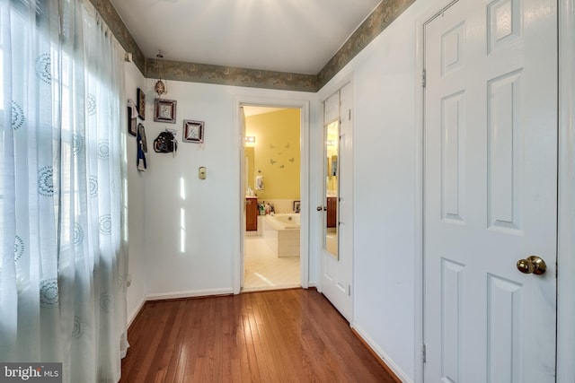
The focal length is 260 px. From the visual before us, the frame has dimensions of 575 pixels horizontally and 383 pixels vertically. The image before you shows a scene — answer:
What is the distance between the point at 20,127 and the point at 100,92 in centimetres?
75

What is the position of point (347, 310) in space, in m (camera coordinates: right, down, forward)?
(0.55, 1.09, 2.36)

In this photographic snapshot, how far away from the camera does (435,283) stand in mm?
1396

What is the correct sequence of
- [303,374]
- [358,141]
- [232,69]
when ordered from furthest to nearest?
[232,69]
[358,141]
[303,374]

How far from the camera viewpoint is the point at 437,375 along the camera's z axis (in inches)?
54.5

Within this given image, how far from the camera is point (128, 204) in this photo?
2.24 meters

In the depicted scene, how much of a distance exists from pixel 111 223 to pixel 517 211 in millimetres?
2080

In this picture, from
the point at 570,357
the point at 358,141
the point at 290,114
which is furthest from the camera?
the point at 290,114

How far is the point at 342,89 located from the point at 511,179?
5.82 ft

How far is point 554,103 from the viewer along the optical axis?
88 cm

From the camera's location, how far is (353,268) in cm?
225

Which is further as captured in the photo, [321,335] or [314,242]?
[314,242]

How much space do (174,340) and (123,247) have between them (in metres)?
0.86

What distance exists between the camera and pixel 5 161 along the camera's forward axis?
32.6 inches

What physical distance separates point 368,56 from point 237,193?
1.83m

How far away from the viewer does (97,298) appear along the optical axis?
147 cm

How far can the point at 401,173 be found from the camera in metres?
1.64

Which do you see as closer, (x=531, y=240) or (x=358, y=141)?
(x=531, y=240)

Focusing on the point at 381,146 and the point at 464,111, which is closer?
the point at 464,111

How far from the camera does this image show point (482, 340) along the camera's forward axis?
3.75ft

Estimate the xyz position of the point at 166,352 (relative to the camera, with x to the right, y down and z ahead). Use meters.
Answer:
(-0.88, 1.18, 1.89)

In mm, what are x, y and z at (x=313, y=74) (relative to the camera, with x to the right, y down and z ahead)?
(303, -1384, 3064)

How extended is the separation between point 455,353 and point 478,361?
0.13m
